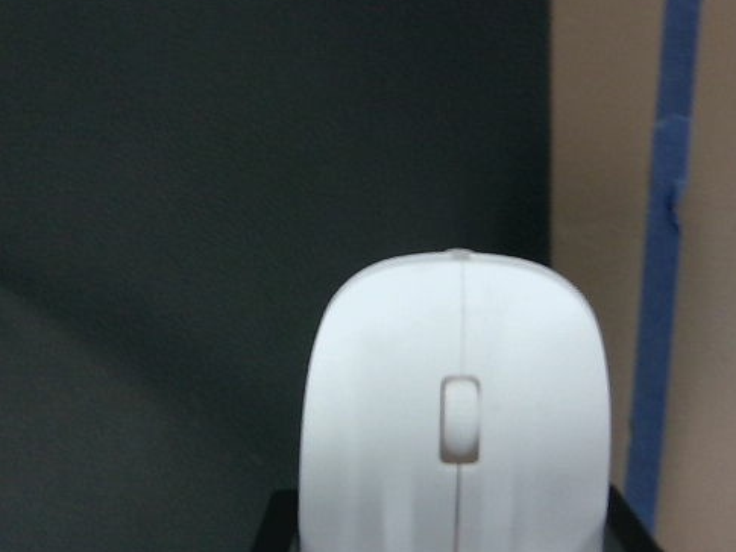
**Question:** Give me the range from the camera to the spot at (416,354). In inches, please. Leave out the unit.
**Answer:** 5

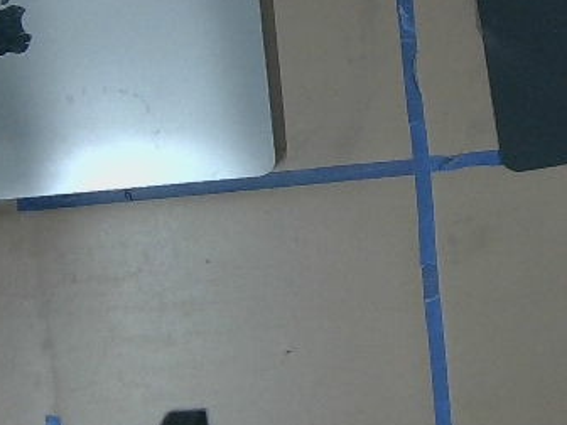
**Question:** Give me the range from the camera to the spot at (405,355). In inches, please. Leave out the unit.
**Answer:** 20

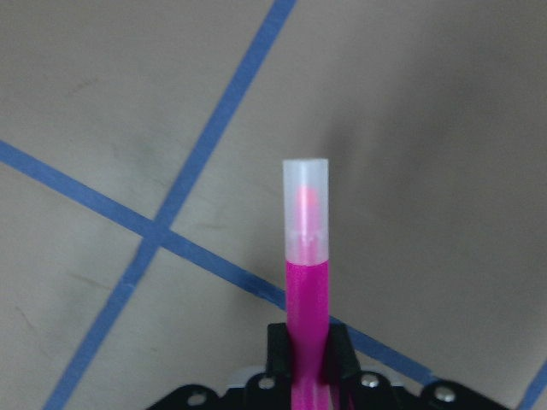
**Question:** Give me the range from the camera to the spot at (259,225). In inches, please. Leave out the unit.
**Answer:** 9

